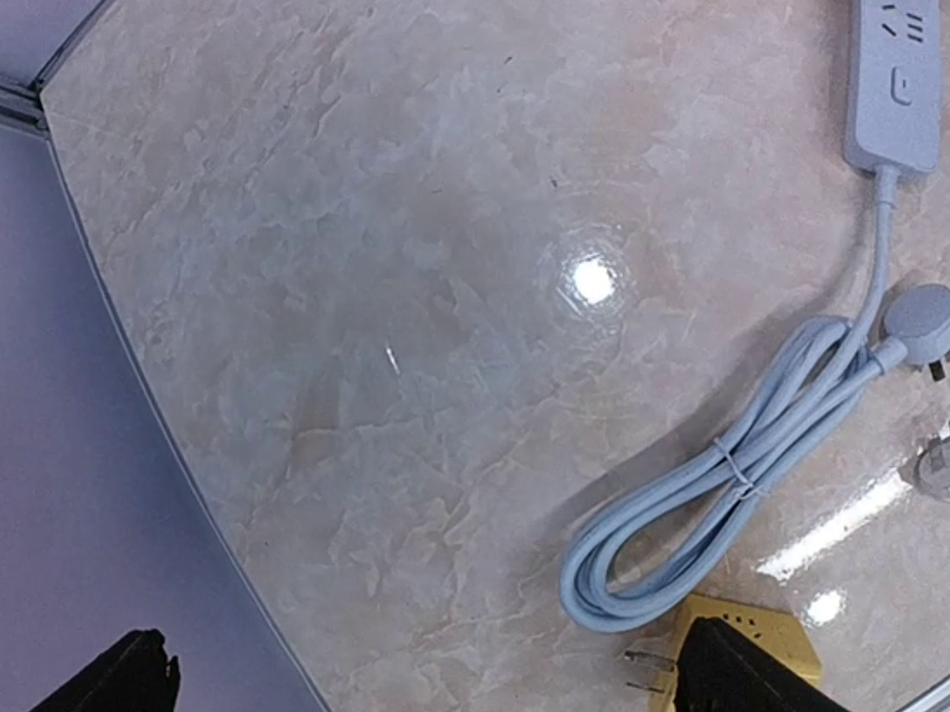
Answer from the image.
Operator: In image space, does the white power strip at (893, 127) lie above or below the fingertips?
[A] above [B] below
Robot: [A] above
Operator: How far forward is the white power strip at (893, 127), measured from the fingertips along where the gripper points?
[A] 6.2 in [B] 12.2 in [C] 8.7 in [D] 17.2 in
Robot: [A] 6.2 in
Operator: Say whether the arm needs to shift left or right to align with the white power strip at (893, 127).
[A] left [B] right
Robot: [B] right
